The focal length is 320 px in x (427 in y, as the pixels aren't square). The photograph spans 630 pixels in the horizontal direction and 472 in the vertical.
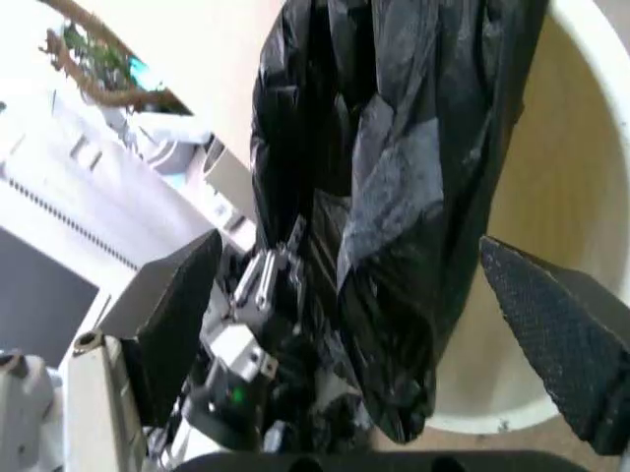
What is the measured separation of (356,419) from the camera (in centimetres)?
76.5

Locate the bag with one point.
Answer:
[373, 188]

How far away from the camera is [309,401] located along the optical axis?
89.0 centimetres

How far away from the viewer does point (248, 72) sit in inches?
24.76
